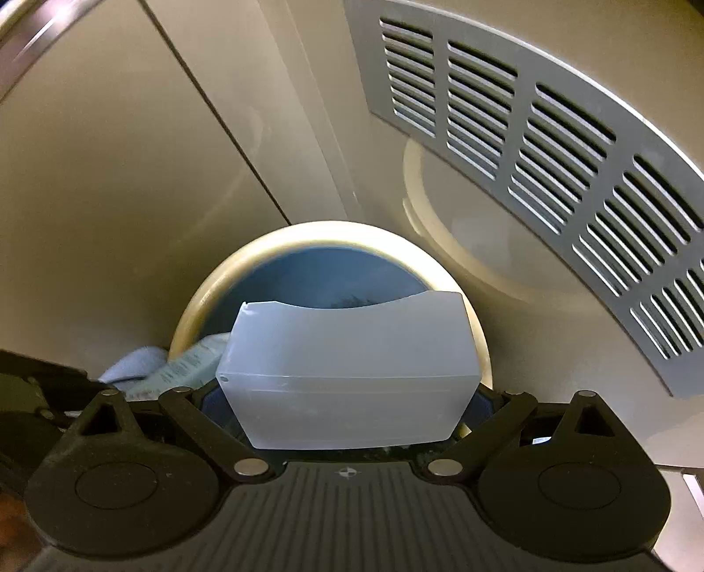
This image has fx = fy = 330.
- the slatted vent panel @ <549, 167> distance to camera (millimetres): 96
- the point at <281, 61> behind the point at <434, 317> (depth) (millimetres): 85
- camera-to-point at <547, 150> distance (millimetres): 92
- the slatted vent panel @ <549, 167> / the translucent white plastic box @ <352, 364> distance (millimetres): 98
